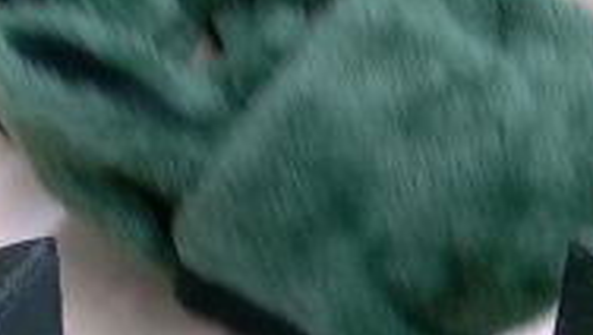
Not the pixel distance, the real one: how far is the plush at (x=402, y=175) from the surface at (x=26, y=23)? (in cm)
~7 centimeters

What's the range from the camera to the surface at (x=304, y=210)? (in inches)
~5 inches

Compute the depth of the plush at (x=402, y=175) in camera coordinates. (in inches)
~5 inches

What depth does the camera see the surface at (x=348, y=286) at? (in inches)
~5 inches

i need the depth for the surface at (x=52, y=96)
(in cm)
~11 centimeters

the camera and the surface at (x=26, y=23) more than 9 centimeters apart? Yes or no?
yes

